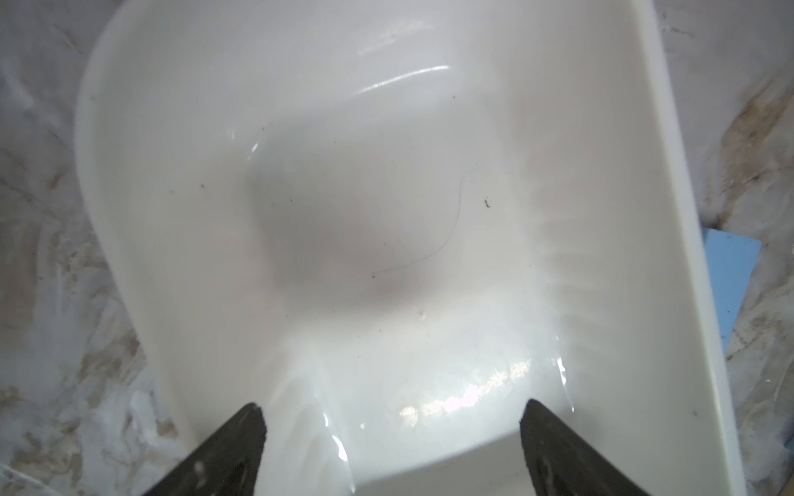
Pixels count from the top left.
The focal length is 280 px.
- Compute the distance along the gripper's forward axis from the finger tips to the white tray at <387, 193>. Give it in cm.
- About 7.6 centimeters
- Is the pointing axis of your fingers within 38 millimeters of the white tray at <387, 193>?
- No
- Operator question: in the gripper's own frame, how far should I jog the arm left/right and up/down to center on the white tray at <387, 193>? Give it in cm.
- Left: 0.3 centimeters and up: 5.0 centimeters
